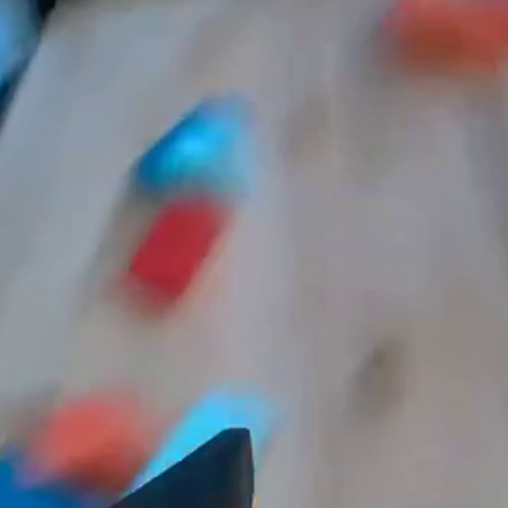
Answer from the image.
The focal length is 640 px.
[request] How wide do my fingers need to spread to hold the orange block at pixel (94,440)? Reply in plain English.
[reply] From the image, the width of the orange block at pixel (94,440) is estimated at 4.7 centimeters.
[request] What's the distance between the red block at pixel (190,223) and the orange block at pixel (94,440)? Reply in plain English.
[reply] The distance from the red block at pixel (190,223) to the orange block at pixel (94,440) is 13.0 centimeters.
